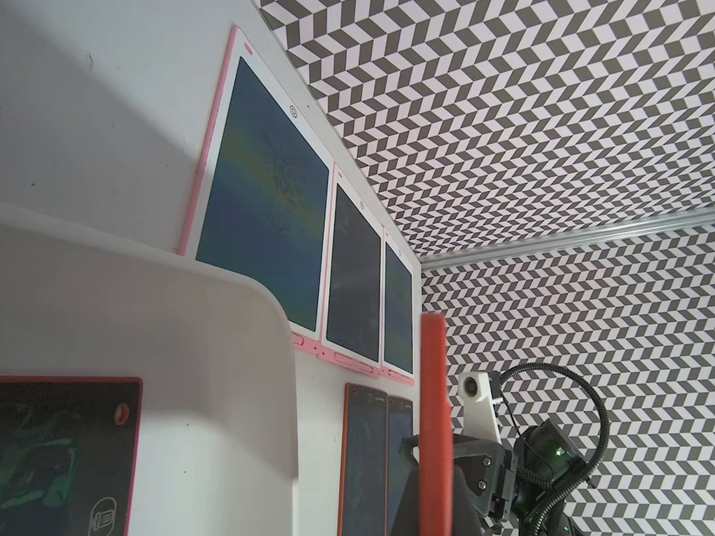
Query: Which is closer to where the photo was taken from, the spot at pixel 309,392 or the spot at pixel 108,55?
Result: the spot at pixel 108,55
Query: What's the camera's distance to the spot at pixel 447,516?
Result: 6.2 cm
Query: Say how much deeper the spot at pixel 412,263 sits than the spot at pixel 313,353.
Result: 44.8 cm
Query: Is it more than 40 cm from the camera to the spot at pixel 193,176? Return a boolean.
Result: false
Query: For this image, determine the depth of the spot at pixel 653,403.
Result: 66.1 cm
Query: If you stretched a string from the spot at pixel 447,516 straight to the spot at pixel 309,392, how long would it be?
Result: 39.0 cm
